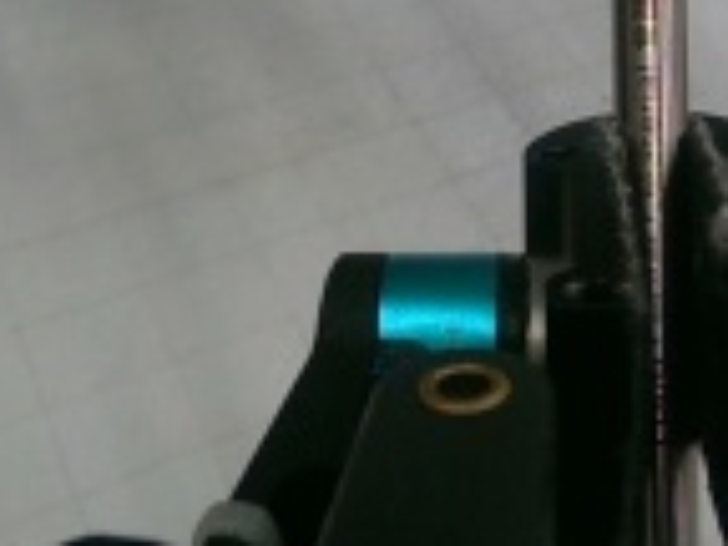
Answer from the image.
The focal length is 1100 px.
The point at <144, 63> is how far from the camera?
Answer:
10.8 in
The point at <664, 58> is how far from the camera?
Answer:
3.7 in
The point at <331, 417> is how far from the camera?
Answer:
3.1 in
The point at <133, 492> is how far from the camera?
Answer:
8.1 in
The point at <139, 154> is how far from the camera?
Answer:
10.1 in
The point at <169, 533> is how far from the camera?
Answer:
8.0 in
